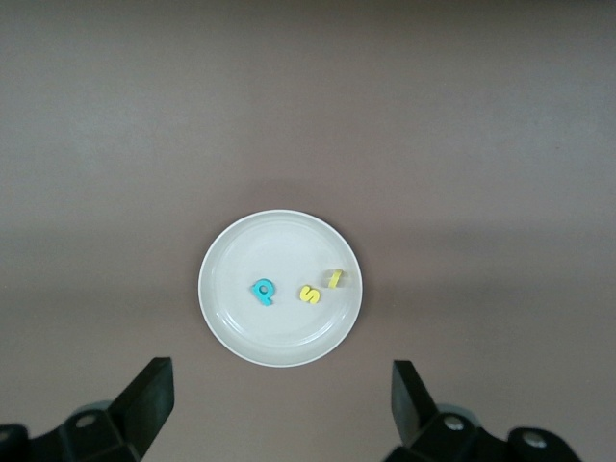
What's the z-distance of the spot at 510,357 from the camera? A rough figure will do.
494 mm or so.

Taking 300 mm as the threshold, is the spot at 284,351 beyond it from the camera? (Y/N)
Y

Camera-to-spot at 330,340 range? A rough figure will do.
471 mm.

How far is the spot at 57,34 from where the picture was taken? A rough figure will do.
About 428 mm.

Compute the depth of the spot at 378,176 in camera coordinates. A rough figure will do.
Roughly 455 mm from the viewpoint.

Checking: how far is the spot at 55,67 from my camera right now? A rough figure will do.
I'd estimate 434 mm.

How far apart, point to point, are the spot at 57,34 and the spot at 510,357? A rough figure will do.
They're about 691 mm apart.

